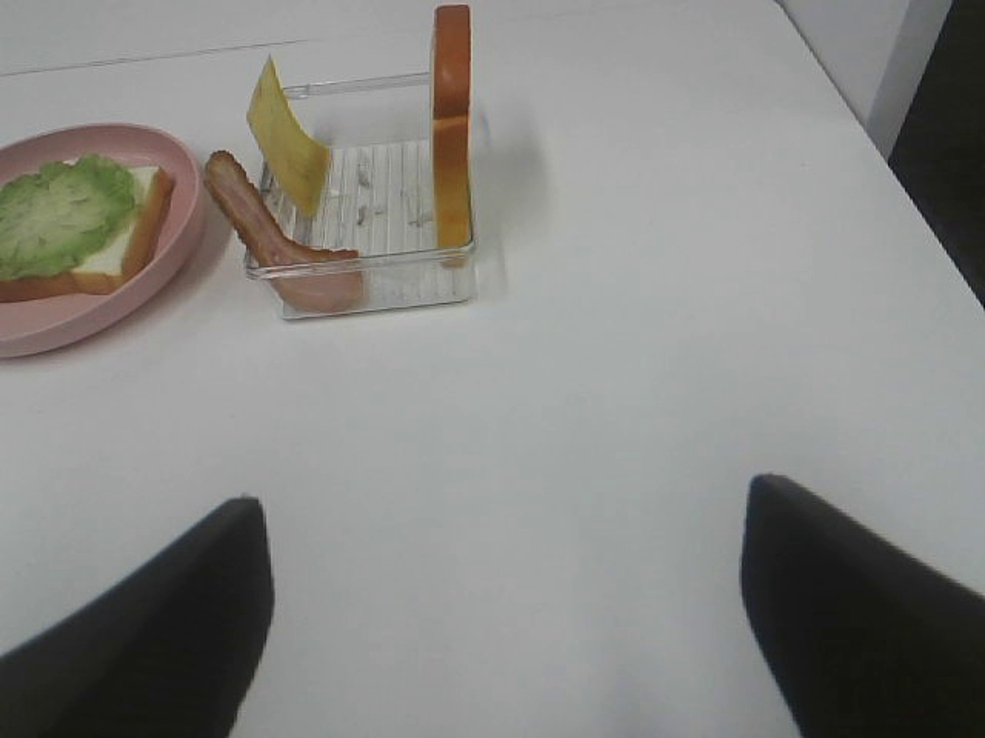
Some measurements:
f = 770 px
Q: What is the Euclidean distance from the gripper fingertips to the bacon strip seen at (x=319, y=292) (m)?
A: 0.360
